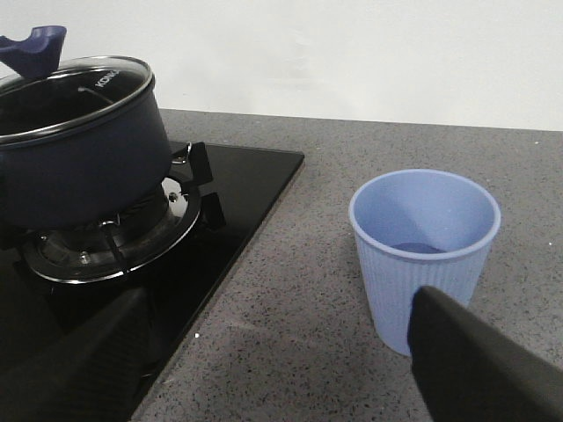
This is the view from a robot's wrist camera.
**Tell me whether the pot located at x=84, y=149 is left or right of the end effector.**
Left

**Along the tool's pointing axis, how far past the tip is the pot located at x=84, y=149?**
21.3 centimetres

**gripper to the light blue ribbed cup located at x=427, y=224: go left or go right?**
Right

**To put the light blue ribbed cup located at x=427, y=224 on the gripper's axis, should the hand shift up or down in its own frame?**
Down

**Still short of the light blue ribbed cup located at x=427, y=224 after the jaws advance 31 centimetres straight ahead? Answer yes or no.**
No

